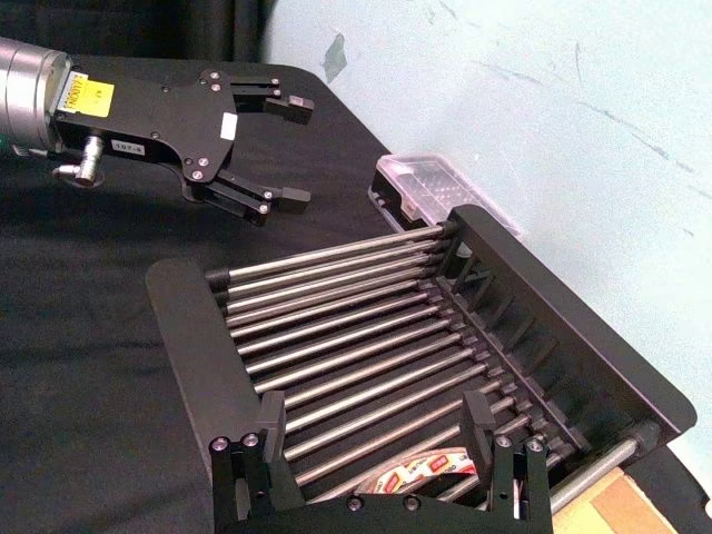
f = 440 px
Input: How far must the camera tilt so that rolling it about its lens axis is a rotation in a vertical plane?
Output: 41 deg.
